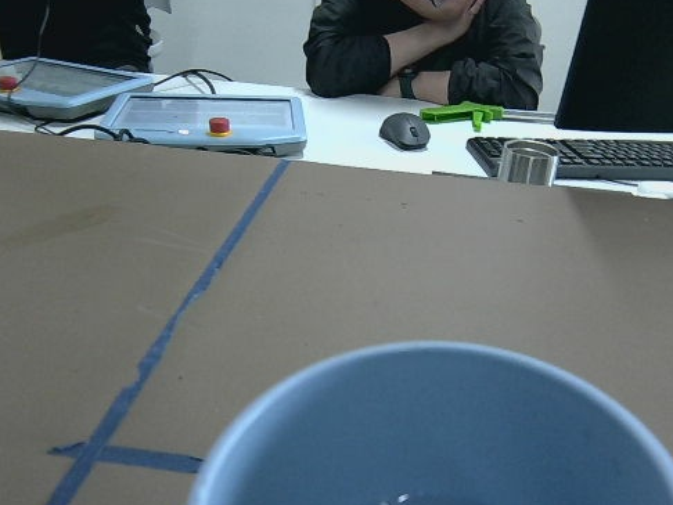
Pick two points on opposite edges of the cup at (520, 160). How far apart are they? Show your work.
Actual size ≈ 5.7 cm
Endpoints: (500, 159), (557, 164)
Size in pixels = √((557 − 500)² + (164 − 159)²) = 57 px
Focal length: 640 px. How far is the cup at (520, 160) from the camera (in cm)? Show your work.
Distance = focal length × actual size ÷ size in pixels = 640 × 5.7 ÷ 57 = 64.0 cm
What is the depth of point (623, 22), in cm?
62.0
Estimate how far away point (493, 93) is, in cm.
118.1
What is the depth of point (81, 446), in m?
0.294
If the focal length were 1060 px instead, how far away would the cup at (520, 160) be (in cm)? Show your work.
Distance = focal length × actual size ÷ size in pixels = 1060 × 5.7 ÷ 57 = 106.0 cm
